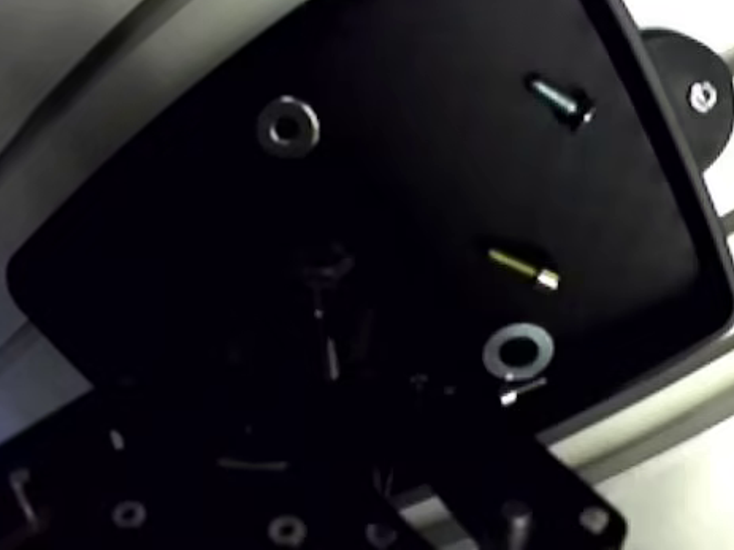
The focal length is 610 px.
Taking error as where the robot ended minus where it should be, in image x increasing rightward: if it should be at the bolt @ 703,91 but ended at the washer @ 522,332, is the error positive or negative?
Negative
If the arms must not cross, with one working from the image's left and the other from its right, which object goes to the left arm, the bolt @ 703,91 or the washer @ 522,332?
The washer
